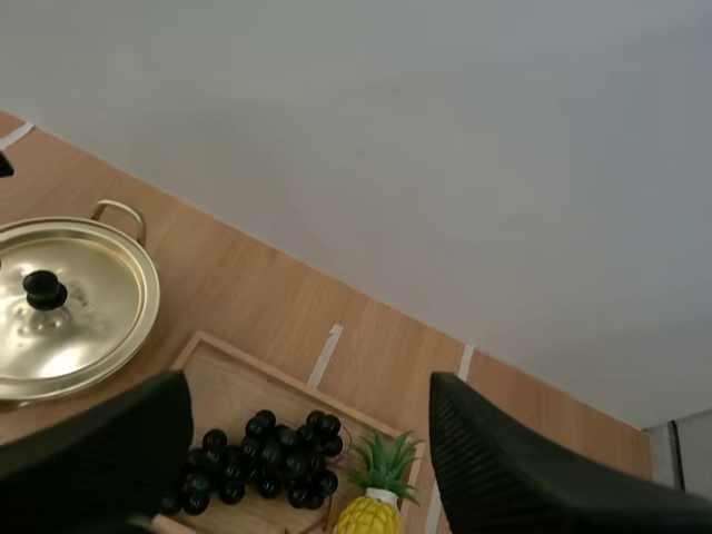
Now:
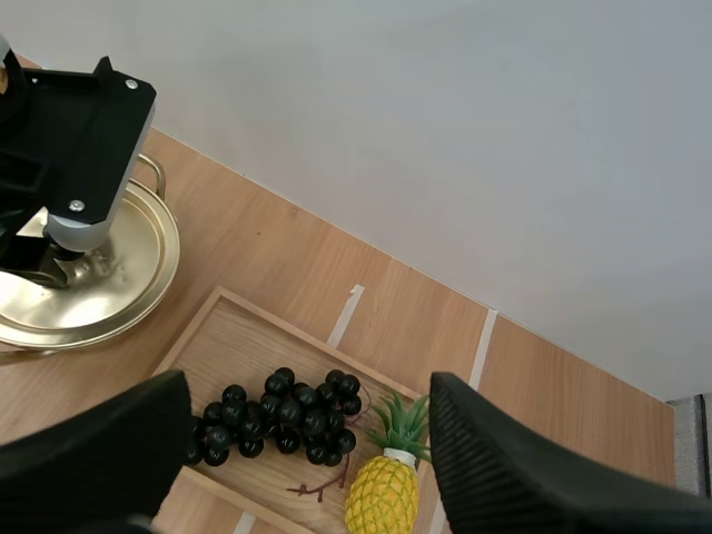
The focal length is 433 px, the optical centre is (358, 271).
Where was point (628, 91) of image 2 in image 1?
[574, 142]
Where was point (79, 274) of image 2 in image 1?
[58, 323]
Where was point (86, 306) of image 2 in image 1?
[65, 355]
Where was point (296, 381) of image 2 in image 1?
[277, 423]
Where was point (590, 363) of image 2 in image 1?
[566, 394]
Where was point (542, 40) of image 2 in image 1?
[495, 98]
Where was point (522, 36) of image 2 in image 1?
[477, 94]
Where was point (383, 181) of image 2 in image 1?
[358, 225]
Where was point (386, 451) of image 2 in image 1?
[368, 491]
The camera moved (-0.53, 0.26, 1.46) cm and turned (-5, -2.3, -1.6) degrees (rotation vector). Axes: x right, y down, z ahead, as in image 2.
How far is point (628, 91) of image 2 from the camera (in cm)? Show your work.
Same point in image 1: (574, 142)
Lens distortion: small
With the camera's turn undone = (574, 142) rotated by (5, 2.3, 1.6) degrees = (607, 103)
Shift in x = 607 - 628 = -21 px
Pixels from centre = 607 - 358 = 249 px
Depth = (focal length * move right - pixels from centre * move ahead) / shift = (433 * (-0.53) - 249 * 1.46) / (-21) = (-229.49 - 363.54) / (-21) = -593.03 / (-21) = 28.2 cm
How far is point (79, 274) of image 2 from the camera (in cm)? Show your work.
Same point in image 1: (58, 323)
Lens distortion: small
With the camera's turn undone = (58, 323) rotated by (5, 2.3, 1.6) degrees = (84, 276)
Shift in x = 84 - 79 = 5 px, too small to triangulate
Depth by eye ≈ 34.7 cm
